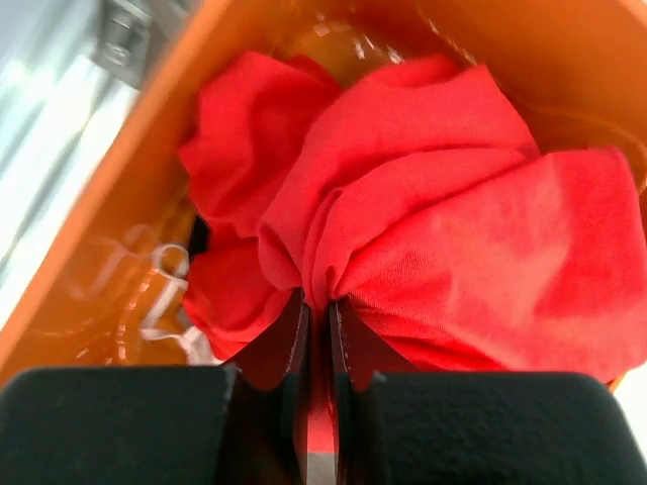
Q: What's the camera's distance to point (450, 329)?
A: approximately 141 mm
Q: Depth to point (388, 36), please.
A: approximately 287 mm
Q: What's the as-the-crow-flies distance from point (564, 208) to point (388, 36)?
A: approximately 188 mm
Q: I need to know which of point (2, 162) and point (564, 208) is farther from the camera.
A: point (2, 162)
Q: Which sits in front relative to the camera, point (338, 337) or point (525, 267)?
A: point (338, 337)
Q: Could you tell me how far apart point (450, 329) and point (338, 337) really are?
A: approximately 62 mm
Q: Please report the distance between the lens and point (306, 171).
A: approximately 145 mm
